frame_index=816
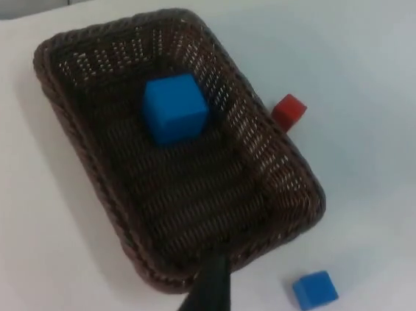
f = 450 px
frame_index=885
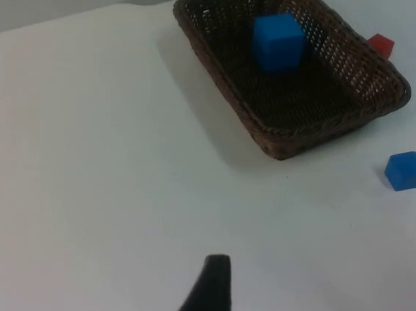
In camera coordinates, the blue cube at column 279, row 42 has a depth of 562 mm.
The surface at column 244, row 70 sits 608 mm from the camera.
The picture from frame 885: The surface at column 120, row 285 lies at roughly 419 mm from the camera.
